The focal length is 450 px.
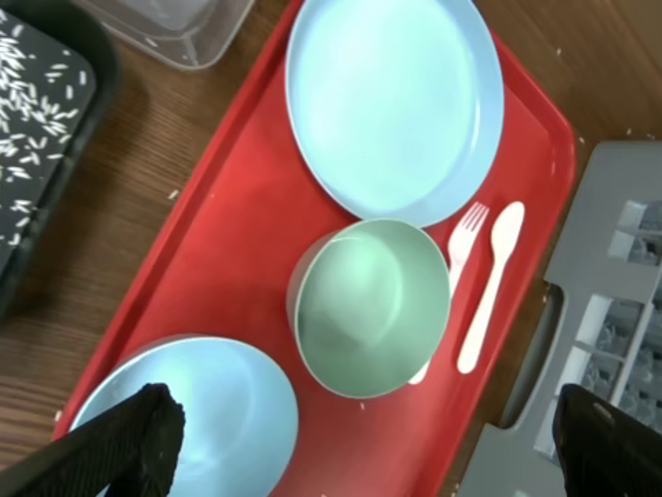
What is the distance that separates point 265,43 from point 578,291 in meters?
0.340

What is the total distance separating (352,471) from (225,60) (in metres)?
0.313

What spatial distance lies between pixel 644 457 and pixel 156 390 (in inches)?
3.36

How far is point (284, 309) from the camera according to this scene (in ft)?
1.023

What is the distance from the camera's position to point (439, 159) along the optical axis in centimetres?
35.2

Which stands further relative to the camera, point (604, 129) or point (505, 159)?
point (604, 129)

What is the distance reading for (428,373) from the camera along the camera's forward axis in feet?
1.235

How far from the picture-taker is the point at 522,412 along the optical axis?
411 millimetres

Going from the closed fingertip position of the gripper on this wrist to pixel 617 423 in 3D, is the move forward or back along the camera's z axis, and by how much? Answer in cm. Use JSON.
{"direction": "back", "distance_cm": 2.5}

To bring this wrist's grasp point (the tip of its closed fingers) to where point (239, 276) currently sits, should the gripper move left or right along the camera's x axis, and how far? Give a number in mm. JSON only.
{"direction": "left", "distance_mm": 66}

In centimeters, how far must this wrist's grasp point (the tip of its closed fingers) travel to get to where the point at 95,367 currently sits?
21.1

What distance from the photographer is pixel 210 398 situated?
0.293 metres

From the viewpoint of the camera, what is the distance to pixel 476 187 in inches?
13.83

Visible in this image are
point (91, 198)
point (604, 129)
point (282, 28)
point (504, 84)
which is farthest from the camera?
point (604, 129)

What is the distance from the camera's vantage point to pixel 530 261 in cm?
40.5

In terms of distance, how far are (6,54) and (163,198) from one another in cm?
9.7

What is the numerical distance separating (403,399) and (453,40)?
29.1 centimetres

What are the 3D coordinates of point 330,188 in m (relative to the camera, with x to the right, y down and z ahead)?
(0.000, -0.040, 0.304)

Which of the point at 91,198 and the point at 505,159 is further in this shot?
the point at 505,159

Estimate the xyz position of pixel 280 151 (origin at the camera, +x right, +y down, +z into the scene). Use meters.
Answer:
(-0.032, -0.064, 0.298)

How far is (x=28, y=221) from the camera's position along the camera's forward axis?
9.53 inches

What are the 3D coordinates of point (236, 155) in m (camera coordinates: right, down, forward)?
(-0.058, -0.058, 0.286)

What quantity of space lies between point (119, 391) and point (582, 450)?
25.3 centimetres

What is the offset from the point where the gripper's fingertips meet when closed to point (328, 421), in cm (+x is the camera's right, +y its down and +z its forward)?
(-0.8, 9.7, 24.4)

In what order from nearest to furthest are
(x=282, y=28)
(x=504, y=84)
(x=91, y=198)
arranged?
1. (x=91, y=198)
2. (x=282, y=28)
3. (x=504, y=84)

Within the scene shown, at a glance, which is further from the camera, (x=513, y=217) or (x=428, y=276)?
(x=513, y=217)

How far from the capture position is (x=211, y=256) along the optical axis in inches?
11.28
